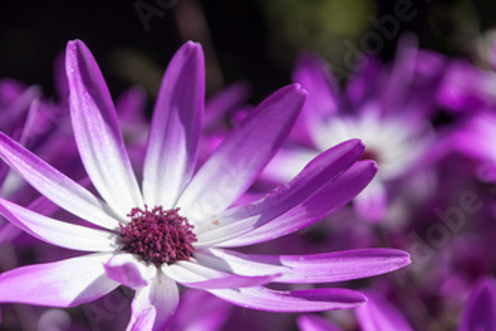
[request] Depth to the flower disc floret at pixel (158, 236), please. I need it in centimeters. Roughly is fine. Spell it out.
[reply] Sixteen centimetres
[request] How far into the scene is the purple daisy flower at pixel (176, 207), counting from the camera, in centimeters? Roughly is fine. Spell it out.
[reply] Seventeen centimetres
